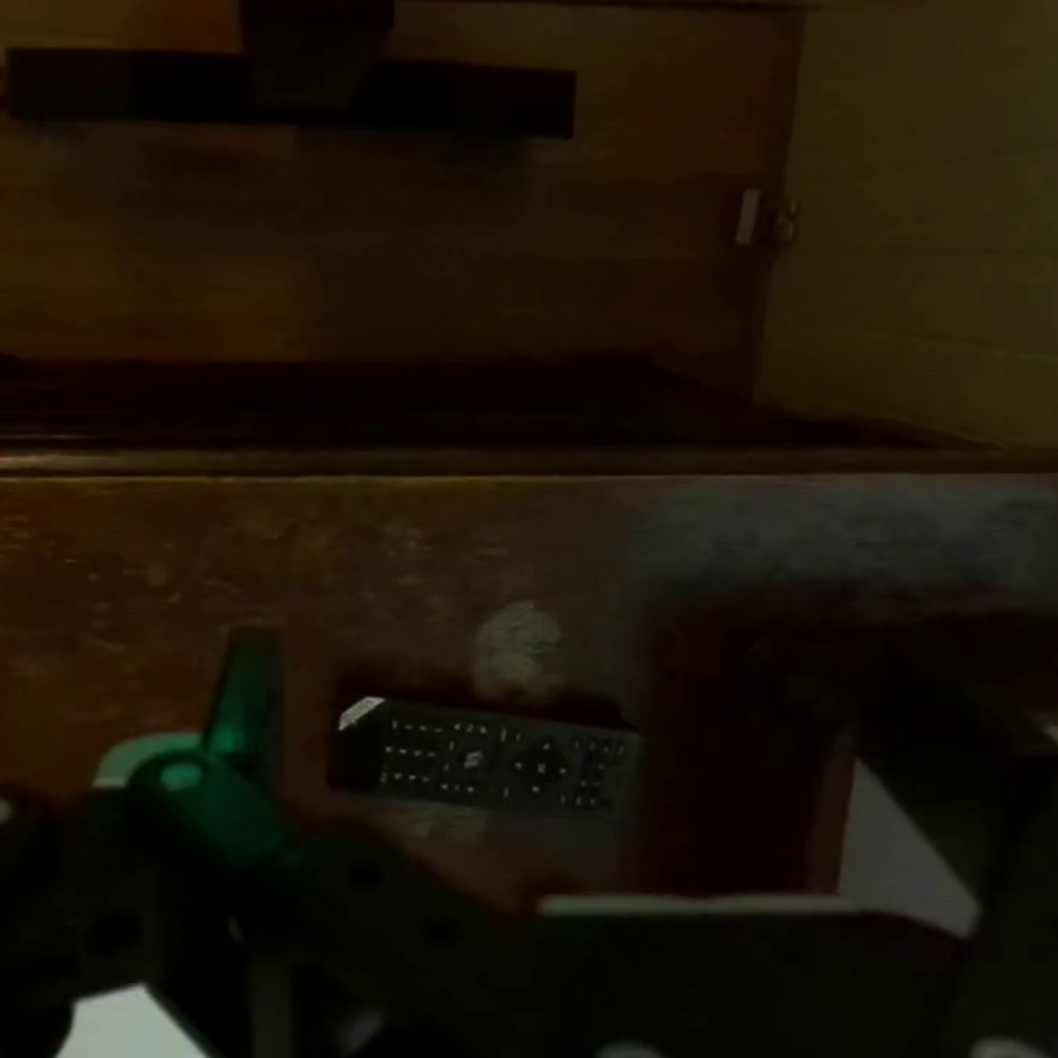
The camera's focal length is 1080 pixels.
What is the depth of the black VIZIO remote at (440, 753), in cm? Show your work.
Actual size ~ 15.7 cm
Edge pixels: (334, 740), (629, 777)
Size in pixels = sqrt((629 - 334)**2 + (777 - 740)**2) = 297 px
Depth = focal length * actual size / size in pixels = 1080 * 15.7 / 297 = 57.1 cm
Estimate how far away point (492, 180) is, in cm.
124.5
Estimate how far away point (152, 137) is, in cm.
119.2
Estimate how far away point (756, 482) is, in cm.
55.7
